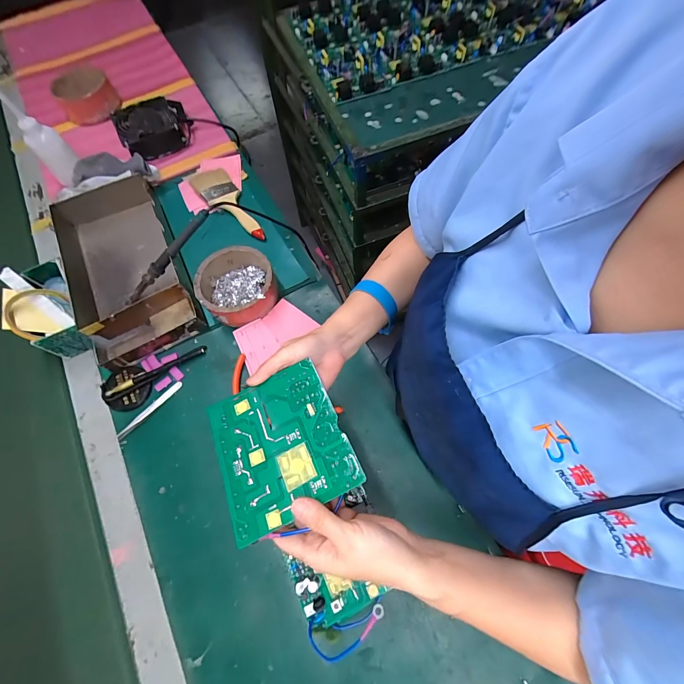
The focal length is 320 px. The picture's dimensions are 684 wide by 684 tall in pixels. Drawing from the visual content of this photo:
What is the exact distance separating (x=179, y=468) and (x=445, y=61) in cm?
93.3

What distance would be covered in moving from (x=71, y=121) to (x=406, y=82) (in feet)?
2.40

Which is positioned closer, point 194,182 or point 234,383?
point 234,383

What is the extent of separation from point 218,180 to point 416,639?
0.79 m

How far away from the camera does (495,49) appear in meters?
0.69

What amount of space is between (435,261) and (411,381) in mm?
113

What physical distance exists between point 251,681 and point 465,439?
0.39 metres

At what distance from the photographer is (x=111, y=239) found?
600 millimetres

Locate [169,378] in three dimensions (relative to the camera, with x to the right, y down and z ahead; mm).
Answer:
(-269, 57, 506)

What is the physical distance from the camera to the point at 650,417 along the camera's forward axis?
0.16 metres

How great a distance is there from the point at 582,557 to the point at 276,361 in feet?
0.91

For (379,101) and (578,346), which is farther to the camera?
(379,101)

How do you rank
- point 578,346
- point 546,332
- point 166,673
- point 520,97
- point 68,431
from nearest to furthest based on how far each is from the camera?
point 578,346, point 546,332, point 520,97, point 166,673, point 68,431

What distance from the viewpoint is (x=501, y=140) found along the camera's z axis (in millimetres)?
217

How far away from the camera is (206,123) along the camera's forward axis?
0.70m

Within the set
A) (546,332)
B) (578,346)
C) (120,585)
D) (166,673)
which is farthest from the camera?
(120,585)

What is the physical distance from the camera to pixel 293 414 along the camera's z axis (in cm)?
30.5

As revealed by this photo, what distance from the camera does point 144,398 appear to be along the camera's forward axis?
49.5 centimetres

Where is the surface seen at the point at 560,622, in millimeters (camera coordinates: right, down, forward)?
(164, 210, 243)

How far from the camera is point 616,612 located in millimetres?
215

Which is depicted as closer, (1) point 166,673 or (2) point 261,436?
(2) point 261,436

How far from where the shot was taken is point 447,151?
327 mm

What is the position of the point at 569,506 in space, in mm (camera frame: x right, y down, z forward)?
(137, 99, 195)
